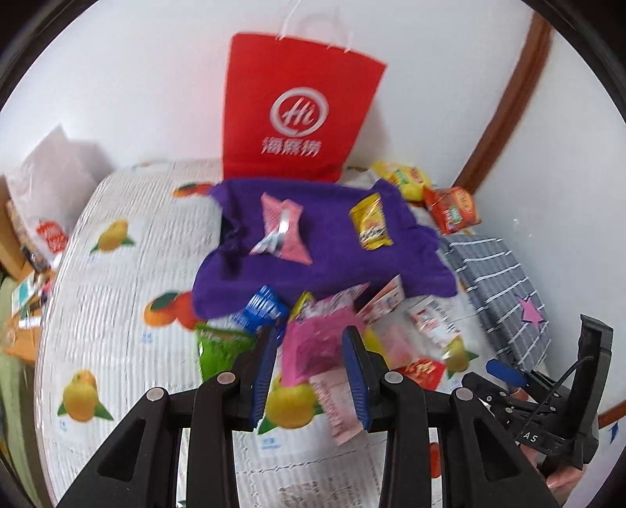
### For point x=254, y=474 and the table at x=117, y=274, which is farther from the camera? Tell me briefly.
The farther one is the table at x=117, y=274.

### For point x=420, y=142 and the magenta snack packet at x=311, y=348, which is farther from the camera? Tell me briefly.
The farther one is point x=420, y=142.

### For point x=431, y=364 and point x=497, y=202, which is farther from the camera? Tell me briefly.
The farther one is point x=497, y=202.

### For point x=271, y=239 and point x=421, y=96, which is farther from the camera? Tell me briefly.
The farther one is point x=421, y=96.

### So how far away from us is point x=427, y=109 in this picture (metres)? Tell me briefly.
That's 0.424m.

